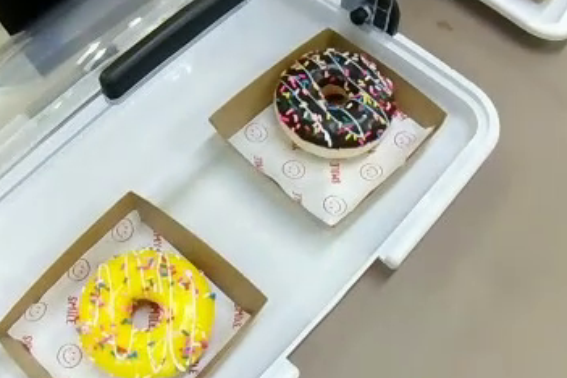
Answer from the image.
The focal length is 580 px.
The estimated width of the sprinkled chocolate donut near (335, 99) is 9.2 cm.
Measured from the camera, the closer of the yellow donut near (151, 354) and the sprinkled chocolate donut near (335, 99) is the yellow donut.
